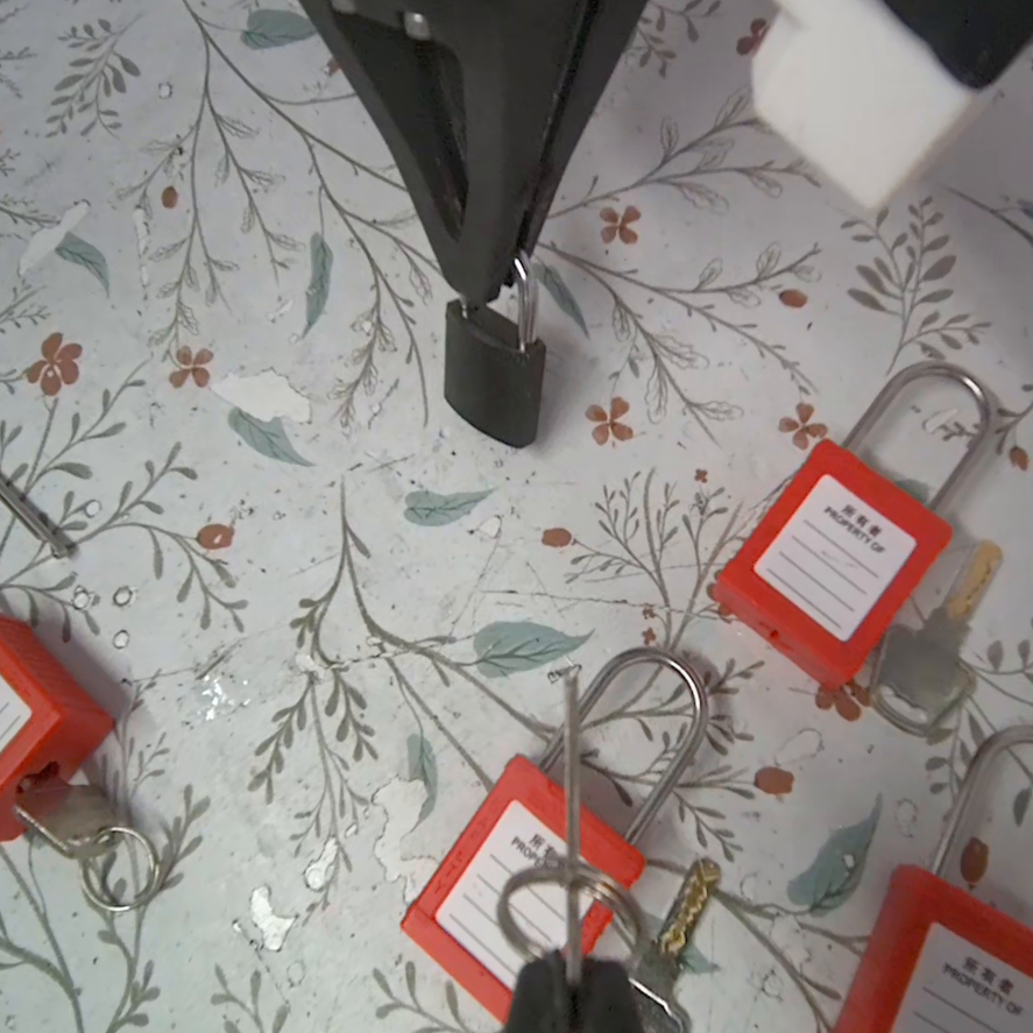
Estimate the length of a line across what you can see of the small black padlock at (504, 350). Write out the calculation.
Physical span ≈ 2.7 cm
Opposite edges: (446, 348), (544, 353)
Span in the image = sqrt((544 - 446)^2 + (353 - 348)^2) = 98 px
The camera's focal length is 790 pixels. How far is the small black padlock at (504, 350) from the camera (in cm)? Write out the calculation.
Distance from the camera = focal length * physical span / span in the image = 790 * 2.7 / 98 = 21.8 cm
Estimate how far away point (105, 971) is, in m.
0.200
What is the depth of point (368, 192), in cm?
25.6
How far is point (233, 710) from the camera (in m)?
0.215
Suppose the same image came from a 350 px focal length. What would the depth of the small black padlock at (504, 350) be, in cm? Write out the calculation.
Distance from the camera = focal length * physical span / span in the image = 350 * 2.7 / 98 = 9.6 cm
